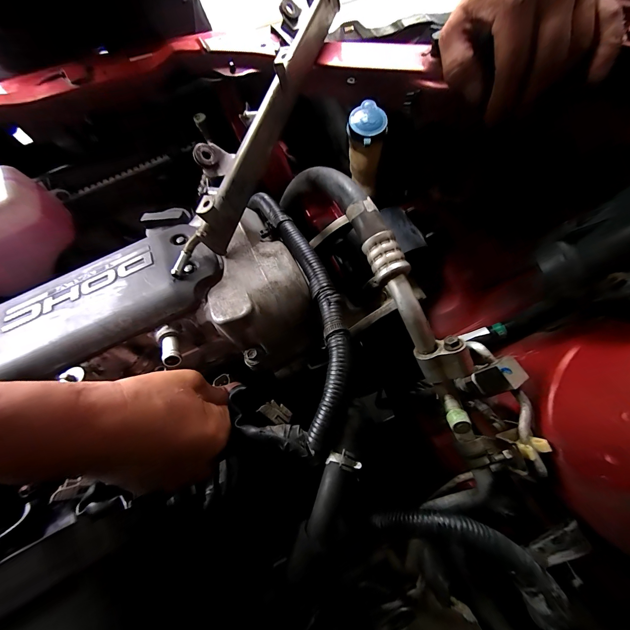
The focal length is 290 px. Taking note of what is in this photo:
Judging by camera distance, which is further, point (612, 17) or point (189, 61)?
point (189, 61)

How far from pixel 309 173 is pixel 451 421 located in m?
0.268

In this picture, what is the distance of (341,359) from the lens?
223 millimetres

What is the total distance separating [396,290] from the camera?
0.221 metres

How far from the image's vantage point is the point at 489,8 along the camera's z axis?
0.212m

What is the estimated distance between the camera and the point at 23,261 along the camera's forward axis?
0.378 meters

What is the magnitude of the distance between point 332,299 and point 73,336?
0.732 feet

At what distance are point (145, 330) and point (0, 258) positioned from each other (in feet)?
0.967

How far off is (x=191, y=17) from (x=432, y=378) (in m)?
0.697

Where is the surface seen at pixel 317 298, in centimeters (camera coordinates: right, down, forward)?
(0.3, -1.5, 25.8)

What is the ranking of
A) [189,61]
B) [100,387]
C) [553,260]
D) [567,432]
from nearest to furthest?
[100,387] < [567,432] < [553,260] < [189,61]

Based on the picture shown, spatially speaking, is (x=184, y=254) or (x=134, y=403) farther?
(x=184, y=254)

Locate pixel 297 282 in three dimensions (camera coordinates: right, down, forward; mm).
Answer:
(-16, -30, 264)

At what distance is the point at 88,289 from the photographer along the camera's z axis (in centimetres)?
26.9

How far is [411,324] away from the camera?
221mm

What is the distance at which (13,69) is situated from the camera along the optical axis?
459 mm

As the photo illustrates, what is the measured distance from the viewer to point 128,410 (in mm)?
181

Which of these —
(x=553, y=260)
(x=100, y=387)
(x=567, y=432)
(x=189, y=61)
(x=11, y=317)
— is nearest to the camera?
(x=100, y=387)

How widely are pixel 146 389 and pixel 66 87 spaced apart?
17.46 inches

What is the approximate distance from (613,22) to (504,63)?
0.215ft

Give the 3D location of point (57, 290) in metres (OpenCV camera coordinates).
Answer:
(-0.247, -0.024, 0.275)

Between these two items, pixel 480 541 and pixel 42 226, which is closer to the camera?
pixel 480 541

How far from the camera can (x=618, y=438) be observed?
0.173 meters
